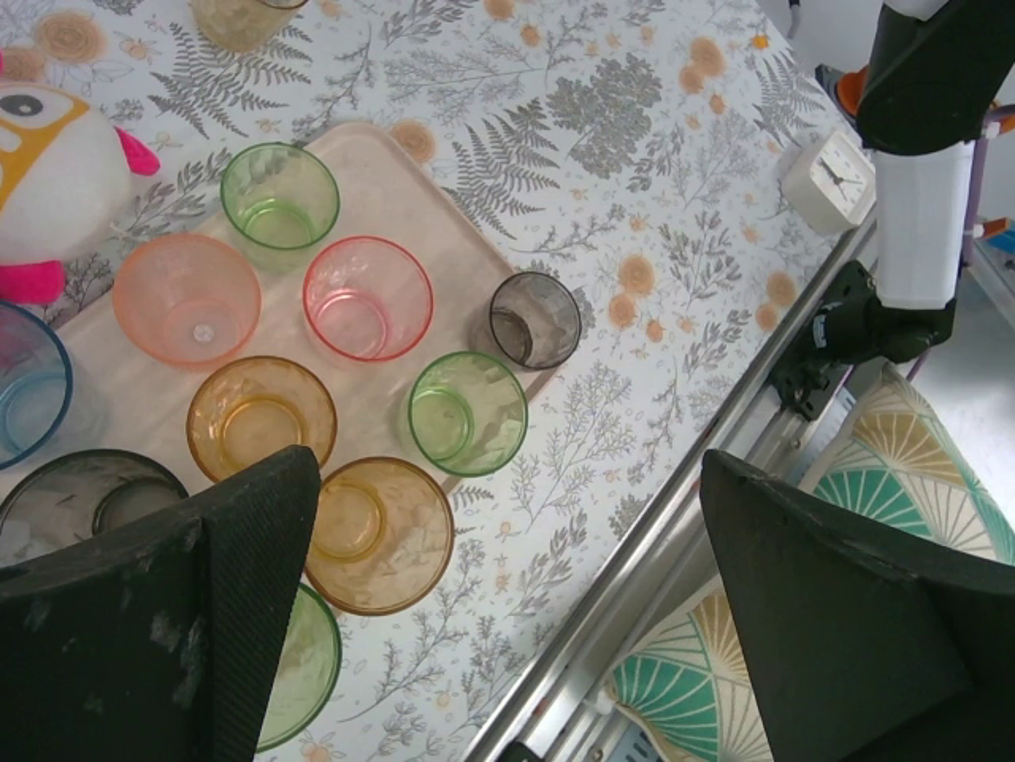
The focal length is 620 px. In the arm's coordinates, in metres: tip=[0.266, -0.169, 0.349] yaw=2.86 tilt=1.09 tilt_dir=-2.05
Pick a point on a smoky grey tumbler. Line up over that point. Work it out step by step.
Smoky grey tumbler: at (64, 492)
Where the gripper would land: (367, 483)
Gap right in the picture ≈ -0.161 m
Gap up in the picture ≈ -0.006 m
Picture right, in the arm's axes = (cos(yaw), sin(yaw)) = (cos(2.86), sin(2.86)) = (-0.961, 0.278)
Picture up, in the arm's axes = (-sin(yaw), cos(yaw)) = (-0.278, -0.961)
Move = gap right · picture right + gap up · picture up = -0.161 · (-0.961, 0.278) + (-0.006) · (-0.278, -0.961) = (0.156, -0.039) m
Goal = tip + move = (0.266, -0.169) + (0.156, -0.039) = (0.422, -0.208) m
Length of the move = √(0.156² + (-0.039)²) = 0.161 m
Lined up already (within 0.02 m)? 0.161 ≥ 0.02, so no
